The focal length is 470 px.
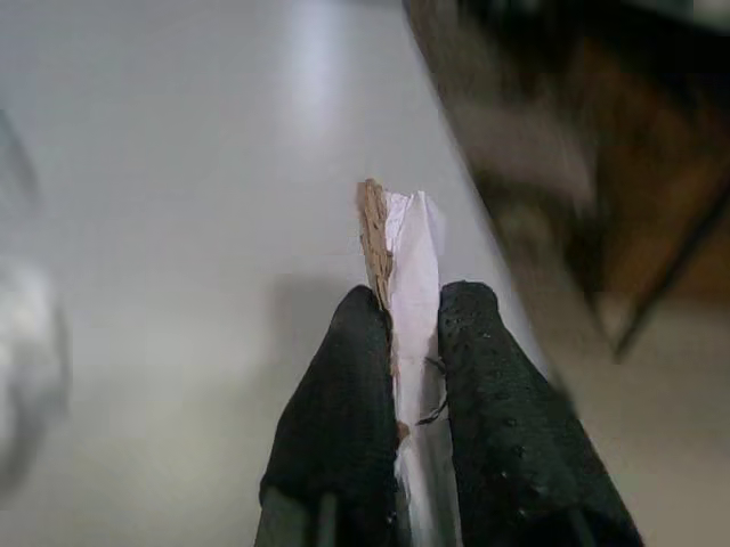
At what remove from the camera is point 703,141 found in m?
0.87

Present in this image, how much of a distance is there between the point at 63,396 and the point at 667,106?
115.0 centimetres

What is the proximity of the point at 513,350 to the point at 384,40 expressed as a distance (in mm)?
424

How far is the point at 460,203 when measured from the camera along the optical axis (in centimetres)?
24.2

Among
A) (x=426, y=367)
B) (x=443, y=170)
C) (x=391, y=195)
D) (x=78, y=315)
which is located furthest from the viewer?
(x=443, y=170)

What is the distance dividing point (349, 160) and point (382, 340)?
0.645 feet

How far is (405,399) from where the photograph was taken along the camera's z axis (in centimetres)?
8.1

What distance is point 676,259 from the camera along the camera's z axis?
884 mm

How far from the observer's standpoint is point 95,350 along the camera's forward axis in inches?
5.88

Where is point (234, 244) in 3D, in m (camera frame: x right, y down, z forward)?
(-0.056, -0.012, 0.195)

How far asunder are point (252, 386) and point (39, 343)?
0.231 feet

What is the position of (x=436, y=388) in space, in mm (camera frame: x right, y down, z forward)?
(12, 20, 81)

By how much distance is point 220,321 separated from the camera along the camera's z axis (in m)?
0.16

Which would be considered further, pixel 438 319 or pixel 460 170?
pixel 460 170

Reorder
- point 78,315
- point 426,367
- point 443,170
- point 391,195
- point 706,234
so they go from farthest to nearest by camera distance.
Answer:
point 706,234
point 443,170
point 78,315
point 391,195
point 426,367

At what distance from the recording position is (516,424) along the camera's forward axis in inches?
2.37

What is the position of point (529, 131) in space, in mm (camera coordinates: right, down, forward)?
(338, -298, 977)

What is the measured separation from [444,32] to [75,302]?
1.00 meters

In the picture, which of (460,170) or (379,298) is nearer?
(379,298)

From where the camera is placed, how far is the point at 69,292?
16.5cm

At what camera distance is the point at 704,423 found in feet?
3.13

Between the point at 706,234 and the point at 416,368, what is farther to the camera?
the point at 706,234

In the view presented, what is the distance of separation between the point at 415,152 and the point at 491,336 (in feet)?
0.72
